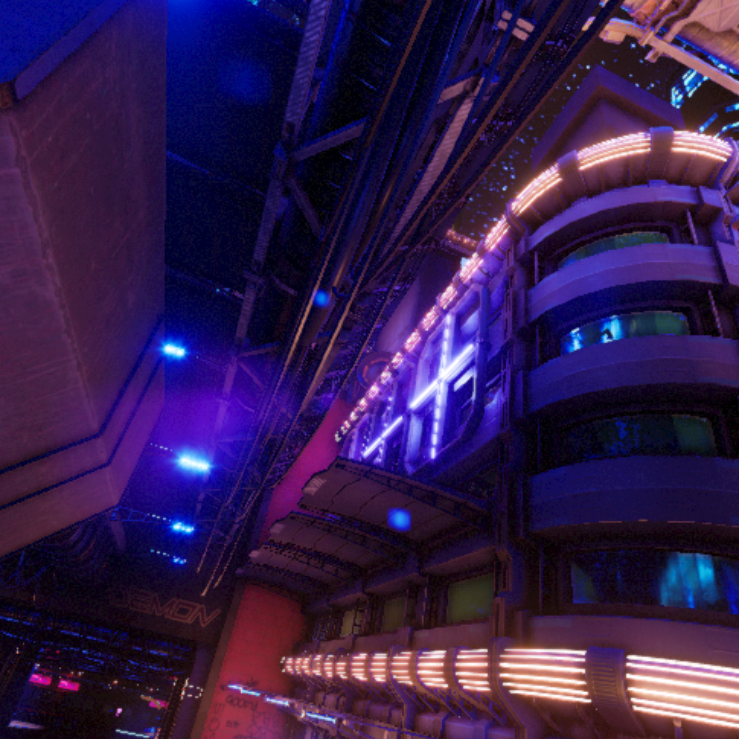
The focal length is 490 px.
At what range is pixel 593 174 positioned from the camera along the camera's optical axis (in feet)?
49.2

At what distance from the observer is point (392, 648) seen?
13.3m

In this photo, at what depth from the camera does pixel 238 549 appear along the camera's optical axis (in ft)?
95.8

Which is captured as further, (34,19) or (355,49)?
(355,49)

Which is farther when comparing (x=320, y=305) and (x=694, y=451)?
(x=694, y=451)

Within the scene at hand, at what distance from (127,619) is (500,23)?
97.4 feet

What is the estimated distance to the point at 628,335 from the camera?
1221 centimetres

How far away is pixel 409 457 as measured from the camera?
59.6ft

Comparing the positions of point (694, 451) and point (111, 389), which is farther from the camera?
point (694, 451)

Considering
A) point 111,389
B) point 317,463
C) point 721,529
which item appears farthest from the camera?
point 317,463

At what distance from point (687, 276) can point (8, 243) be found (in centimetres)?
1325

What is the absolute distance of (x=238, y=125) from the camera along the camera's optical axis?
12.0 meters

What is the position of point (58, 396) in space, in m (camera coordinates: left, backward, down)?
(4.09, -6.27, 0.37)

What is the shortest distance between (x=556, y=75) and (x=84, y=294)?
17.8ft

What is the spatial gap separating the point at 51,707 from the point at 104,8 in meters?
80.4

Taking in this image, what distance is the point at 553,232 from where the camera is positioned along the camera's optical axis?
1496 centimetres

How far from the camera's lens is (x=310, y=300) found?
2856 mm

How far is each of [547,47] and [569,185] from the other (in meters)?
7.14

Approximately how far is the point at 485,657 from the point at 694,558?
169 inches

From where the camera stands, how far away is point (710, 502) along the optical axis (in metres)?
8.79

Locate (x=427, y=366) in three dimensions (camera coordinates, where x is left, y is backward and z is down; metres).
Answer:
(-2.41, -20.73, -0.08)

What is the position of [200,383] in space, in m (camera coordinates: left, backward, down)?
(7.92, -22.49, 0.69)

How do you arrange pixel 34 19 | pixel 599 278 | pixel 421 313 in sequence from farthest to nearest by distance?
pixel 421 313 > pixel 599 278 > pixel 34 19
